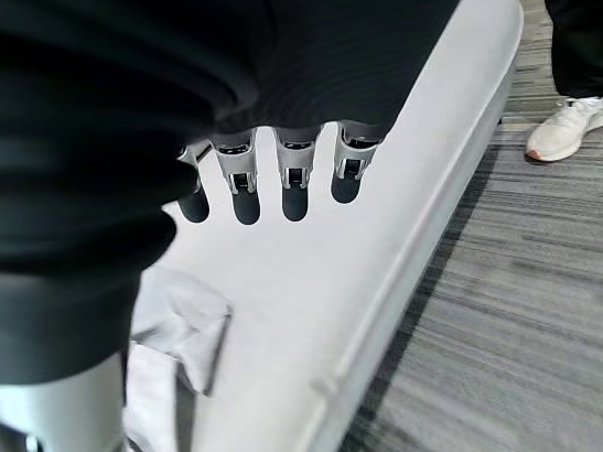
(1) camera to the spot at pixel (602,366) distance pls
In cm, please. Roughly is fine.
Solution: 54cm
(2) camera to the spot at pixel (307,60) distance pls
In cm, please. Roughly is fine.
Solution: 7cm
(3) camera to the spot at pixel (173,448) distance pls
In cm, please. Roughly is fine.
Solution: 27cm
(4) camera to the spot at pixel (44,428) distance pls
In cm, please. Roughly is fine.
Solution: 6cm
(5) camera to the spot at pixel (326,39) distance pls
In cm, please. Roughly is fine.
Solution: 6cm
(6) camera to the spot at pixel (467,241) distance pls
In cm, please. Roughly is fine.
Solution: 76cm
